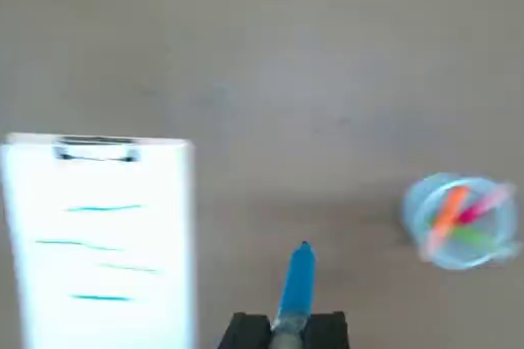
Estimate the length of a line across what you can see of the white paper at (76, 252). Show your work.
Actual size ≈ 23.1 cm
Endpoints: (14, 255), (192, 249)
Size in the image = √((192 − 14)² + (255 − 249)²) = 178 px
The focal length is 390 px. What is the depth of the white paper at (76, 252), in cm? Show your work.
Depth = focal length × actual size ÷ size in the image = 390 × 23.1 ÷ 178 = 50.6 cm
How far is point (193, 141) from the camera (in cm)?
46.8
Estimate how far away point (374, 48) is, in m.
0.45
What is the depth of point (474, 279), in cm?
49.3
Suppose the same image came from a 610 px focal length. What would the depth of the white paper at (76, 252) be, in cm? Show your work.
Depth = focal length × actual size ÷ size in the image = 610 × 23.1 ÷ 178 = 79.2 cm
